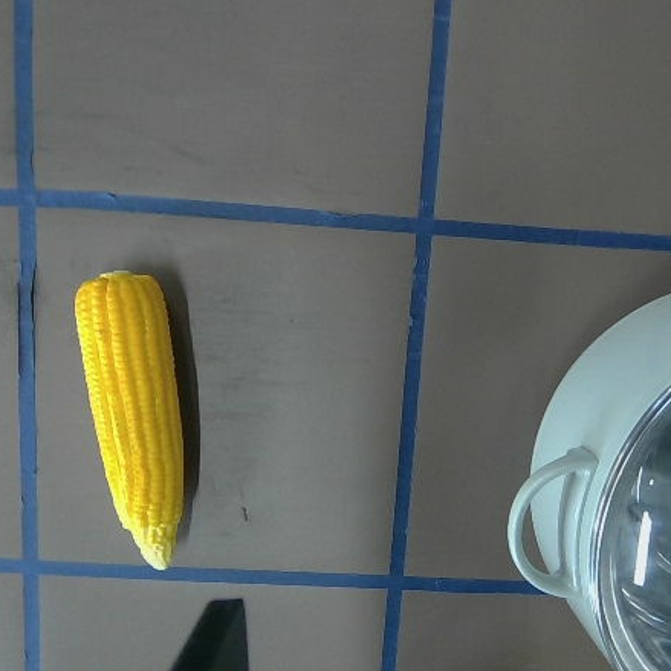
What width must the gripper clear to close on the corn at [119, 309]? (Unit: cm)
My estimate is 5 cm.
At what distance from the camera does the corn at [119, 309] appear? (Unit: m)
About 0.40 m from the camera.
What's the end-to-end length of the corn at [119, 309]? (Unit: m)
About 0.18 m.
